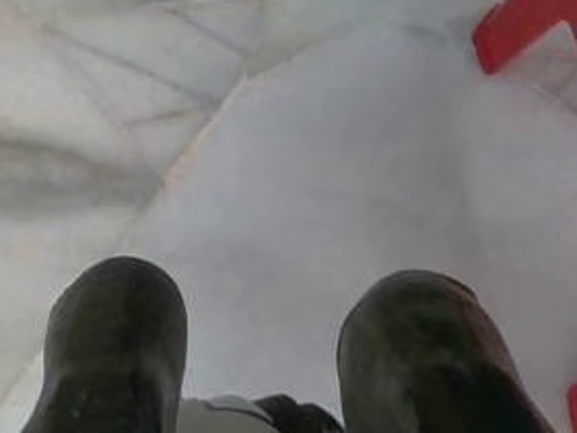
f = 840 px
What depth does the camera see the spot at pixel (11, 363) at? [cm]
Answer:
51.6 cm
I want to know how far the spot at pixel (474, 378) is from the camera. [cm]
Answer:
7.6 cm
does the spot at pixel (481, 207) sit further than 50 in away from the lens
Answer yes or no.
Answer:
No
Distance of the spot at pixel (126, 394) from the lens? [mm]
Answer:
70 mm
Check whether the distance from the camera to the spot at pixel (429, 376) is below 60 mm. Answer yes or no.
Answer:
No
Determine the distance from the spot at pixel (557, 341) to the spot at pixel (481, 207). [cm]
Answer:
10.5 cm
